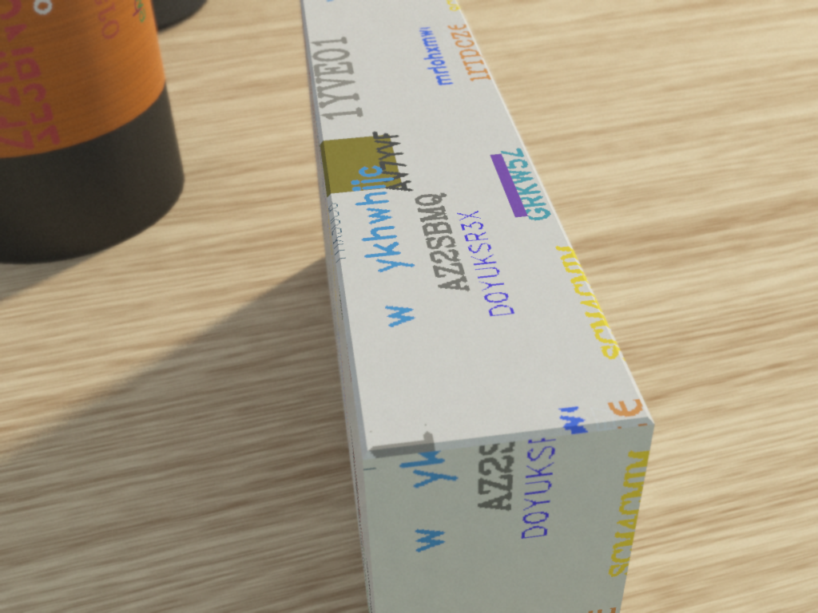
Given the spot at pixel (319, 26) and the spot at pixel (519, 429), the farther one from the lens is the spot at pixel (319, 26).
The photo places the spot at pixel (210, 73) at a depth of 42.9cm.
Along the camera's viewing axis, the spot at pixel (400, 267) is 16.0cm out.
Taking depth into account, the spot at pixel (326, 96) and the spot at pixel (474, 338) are 8.4cm apart.
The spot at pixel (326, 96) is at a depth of 20.8cm.
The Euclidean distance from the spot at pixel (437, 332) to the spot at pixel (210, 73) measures 31.6cm.
